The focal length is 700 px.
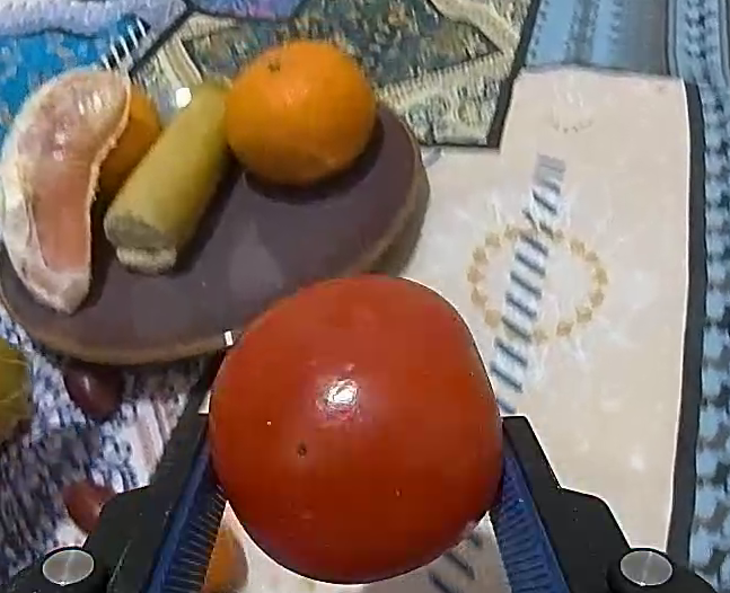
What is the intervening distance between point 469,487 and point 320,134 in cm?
20.9

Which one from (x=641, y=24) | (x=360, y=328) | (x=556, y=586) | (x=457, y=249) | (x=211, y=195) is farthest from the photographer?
(x=641, y=24)

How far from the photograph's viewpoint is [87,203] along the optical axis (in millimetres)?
280

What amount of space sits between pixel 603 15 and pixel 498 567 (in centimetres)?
34.6

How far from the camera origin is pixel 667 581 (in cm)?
7.3

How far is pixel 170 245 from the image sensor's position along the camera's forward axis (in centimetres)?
27.3

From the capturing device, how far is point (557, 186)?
0.944 ft

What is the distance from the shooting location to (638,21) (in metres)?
0.393

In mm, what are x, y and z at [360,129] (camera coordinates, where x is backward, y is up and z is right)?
(-290, 71, -2)

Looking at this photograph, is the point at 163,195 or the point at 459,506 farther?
the point at 163,195

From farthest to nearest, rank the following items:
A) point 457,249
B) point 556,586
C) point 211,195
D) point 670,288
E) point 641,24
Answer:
point 641,24
point 211,195
point 457,249
point 670,288
point 556,586

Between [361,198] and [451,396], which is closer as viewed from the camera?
[451,396]

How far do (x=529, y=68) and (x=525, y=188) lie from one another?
4.34 inches

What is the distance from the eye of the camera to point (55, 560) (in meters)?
0.077

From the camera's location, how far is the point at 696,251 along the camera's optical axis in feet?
0.842

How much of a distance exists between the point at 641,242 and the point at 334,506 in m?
0.211

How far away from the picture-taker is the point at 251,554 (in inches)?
8.26

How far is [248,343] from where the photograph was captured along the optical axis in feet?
0.359

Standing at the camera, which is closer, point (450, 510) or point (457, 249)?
point (450, 510)

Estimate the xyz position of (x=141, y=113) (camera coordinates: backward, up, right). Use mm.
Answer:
(-312, 86, -106)

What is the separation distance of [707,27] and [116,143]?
35.4 cm

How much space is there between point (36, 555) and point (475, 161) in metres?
0.243

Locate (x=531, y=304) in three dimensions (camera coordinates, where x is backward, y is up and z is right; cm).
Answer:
(-25.7, -0.3, 6.2)
